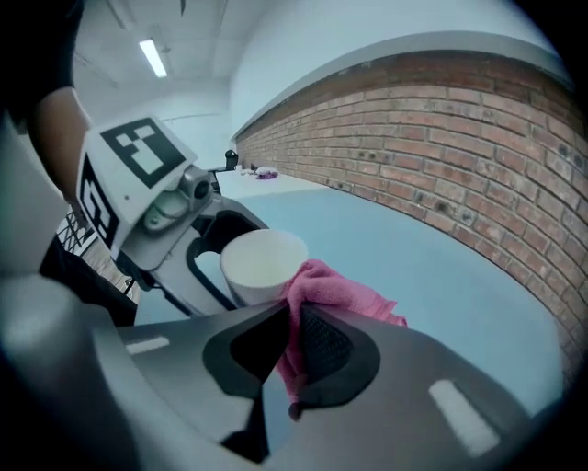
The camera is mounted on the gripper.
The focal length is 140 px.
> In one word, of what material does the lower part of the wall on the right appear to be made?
Brick
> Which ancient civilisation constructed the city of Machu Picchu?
Machu Picchu was constructed by the Inca civilisation.
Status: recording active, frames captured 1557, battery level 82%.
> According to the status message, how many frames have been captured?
The status message reports that 1557 frames have been captured.
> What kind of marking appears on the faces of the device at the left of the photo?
Black-and-white square marker patterns
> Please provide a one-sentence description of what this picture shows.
A gripper holds a pink cloth beside a white cup, which is next to a second gripper, above a pale blue table along a brick wall.
> In this picture, how far from the camera is point (209, 159)? (Unit: cm)
Somewhere near 290.2cm.
